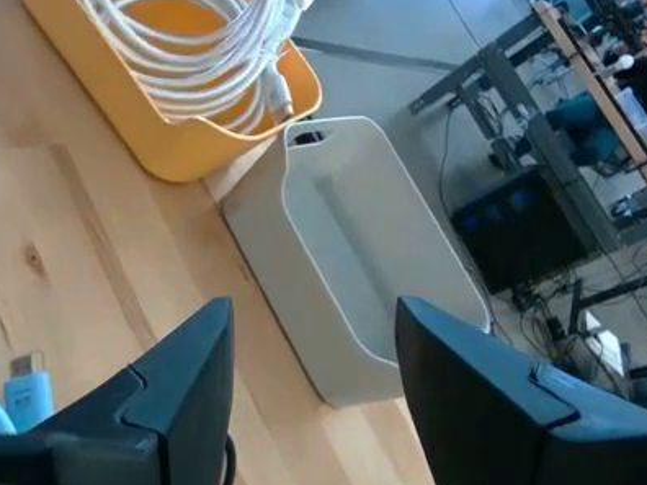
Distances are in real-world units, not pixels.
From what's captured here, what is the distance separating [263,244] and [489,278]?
246.7 cm

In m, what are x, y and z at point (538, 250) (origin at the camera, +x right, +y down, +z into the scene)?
(0.984, 0.037, 2.536)

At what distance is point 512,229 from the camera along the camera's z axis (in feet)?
8.456

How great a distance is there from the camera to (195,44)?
1.171 ft

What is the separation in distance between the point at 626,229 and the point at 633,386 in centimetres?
84.4

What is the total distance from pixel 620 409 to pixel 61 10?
35.5cm

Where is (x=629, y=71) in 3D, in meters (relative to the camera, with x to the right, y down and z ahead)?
(1.570, -0.885, 2.848)

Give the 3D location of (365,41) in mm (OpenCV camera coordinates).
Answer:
(236, -1171, 3106)

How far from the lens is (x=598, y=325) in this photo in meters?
3.053

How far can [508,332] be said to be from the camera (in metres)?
2.583

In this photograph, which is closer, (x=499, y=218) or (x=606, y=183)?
(x=499, y=218)

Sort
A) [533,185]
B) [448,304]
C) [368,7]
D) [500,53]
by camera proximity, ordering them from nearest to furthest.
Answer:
1. [448,304]
2. [533,185]
3. [500,53]
4. [368,7]

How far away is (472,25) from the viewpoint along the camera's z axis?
4.432 m

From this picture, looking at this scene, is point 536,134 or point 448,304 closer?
point 448,304

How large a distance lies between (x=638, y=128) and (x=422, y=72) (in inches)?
55.36

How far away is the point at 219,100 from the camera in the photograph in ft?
1.159

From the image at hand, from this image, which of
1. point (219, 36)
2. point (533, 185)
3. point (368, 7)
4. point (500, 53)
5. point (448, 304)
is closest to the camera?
point (219, 36)

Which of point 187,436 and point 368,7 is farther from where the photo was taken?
point 368,7

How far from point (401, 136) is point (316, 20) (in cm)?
75.3

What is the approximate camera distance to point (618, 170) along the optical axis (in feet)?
10.598

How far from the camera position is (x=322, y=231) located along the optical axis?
1.507 feet

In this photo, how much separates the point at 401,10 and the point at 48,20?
3.886 metres

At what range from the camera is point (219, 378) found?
0.274ft
